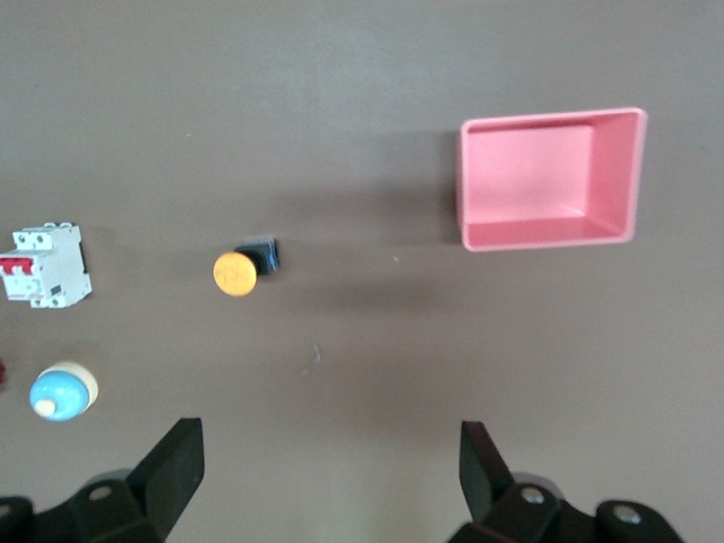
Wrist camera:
closer: the surface at [54, 53] or the surface at [474, 408]:
The surface at [54, 53]
sensor-to-surface at [386, 209] distance:
44 cm
lens-to-surface at [362, 417] distance:
52 cm
the surface at [332, 93] z-depth:
41 cm
the surface at [15, 162] camera distance:
44 cm
